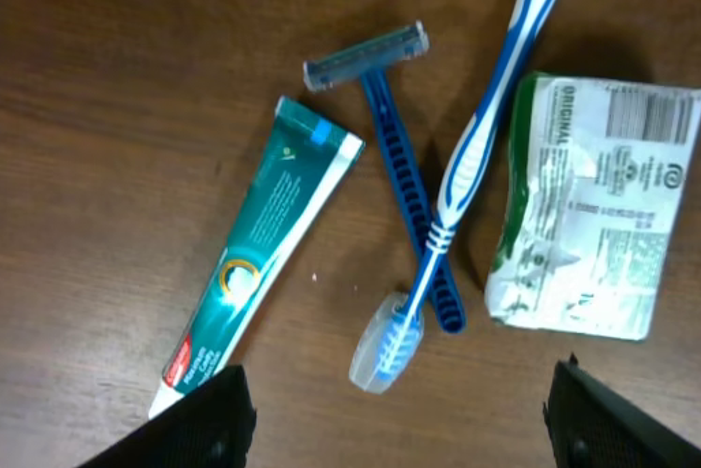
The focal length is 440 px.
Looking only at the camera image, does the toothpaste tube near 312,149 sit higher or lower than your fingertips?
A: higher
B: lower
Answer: A
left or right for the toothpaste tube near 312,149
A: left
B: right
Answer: A
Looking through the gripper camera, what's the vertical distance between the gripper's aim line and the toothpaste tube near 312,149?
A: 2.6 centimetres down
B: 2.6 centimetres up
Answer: B
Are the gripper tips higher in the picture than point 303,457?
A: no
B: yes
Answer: B
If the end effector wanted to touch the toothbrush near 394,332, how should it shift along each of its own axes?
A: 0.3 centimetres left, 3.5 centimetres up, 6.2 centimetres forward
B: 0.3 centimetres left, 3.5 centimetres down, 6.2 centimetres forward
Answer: B
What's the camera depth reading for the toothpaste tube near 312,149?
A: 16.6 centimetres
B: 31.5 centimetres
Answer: A
